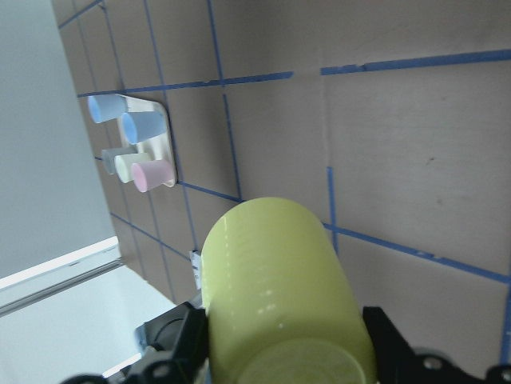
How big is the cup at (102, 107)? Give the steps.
Real size ≈ 10.6 cm
Opposite edges: (89, 110), (126, 104)
Size in the image = √((126 − 89)² + (110 − 104)²) = 37 px
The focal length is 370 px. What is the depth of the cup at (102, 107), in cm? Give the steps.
Distance from the camera = focal length × real size / size in the image = 370 × 10.6 / 37 = 106.0 cm
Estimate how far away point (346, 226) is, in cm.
56.5
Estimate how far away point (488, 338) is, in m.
0.444
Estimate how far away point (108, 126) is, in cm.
125.9
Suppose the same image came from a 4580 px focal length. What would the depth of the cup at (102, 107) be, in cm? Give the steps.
Distance from the camera = focal length × real size / size in the image = 4580 × 10.6 / 37 = 1312.1 cm
